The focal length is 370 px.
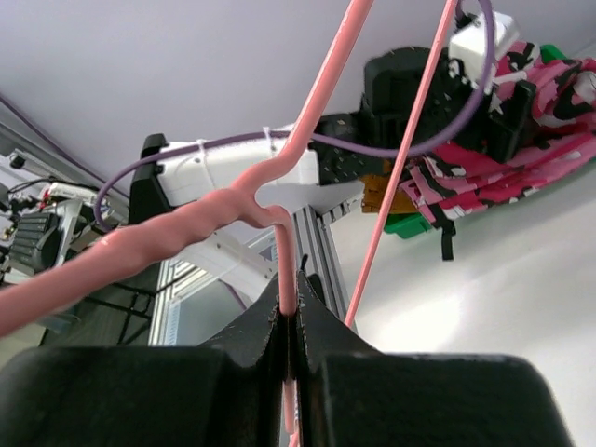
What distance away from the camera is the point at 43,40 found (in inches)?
23.44

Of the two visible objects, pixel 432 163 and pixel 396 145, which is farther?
pixel 432 163

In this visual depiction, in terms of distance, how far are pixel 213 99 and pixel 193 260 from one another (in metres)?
0.35

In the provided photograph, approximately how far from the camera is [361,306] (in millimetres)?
664

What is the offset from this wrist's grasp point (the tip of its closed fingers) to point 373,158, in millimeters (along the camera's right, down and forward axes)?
(87, -94, 250)

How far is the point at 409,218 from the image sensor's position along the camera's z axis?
2.050 ft

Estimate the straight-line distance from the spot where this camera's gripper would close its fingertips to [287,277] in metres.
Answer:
0.04

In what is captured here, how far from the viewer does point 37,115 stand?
0.68 meters

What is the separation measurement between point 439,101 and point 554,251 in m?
0.30

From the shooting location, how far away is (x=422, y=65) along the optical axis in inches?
13.77

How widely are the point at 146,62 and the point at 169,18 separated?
3.54 inches

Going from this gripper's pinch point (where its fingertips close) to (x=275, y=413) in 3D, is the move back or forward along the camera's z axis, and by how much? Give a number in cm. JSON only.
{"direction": "back", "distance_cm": 9.5}

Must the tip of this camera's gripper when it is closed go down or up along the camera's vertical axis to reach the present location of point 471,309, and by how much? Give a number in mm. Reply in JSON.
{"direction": "down", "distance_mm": 103}

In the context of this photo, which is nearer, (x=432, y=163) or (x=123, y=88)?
(x=432, y=163)

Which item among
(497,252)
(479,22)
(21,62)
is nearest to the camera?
(479,22)

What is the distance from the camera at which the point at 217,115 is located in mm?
721

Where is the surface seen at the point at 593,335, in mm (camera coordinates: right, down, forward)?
(357, 132, 435)

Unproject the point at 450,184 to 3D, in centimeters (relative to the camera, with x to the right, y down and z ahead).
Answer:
(21.7, -5.9, 51.7)

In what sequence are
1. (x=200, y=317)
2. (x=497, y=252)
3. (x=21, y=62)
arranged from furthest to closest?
(x=200, y=317)
(x=21, y=62)
(x=497, y=252)

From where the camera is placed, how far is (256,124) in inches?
29.35

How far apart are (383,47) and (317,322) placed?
69.1cm

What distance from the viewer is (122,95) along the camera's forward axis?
2.207 feet

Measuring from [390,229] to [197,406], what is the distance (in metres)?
0.64

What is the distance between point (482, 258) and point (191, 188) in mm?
449

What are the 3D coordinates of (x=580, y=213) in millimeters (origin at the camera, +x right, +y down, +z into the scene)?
(403, -18, 513)

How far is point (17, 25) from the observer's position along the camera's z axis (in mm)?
578
